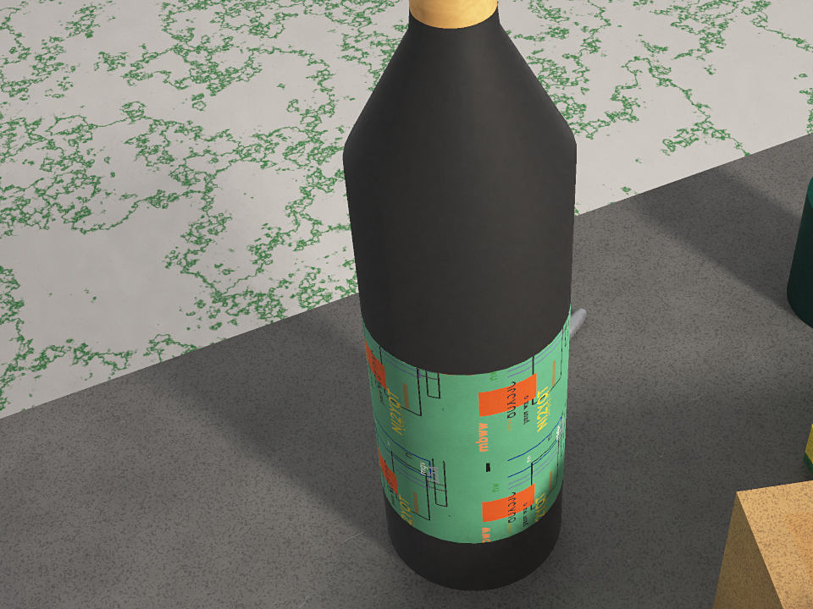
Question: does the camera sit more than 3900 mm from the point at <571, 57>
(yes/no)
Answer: No.

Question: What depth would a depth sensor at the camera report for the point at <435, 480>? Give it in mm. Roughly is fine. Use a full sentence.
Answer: The estimated depth of the point at <435, 480> from the camera is 550 mm.

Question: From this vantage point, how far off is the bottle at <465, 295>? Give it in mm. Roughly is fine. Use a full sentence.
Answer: The distance between the camera and the bottle at <465, 295> comes out to 467 mm.

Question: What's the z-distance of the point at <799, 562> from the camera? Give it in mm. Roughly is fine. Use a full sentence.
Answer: The z-distance from the camera to the point at <799, 562> is 468 mm.

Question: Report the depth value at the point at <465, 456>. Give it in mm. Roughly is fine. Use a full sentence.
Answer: In camera coordinates, the point at <465, 456> has a depth of 534 mm.

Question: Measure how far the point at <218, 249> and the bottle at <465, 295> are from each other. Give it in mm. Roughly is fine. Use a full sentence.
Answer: distance from the point at <218, 249> to the bottle at <465, 295> is roughly 1514 mm

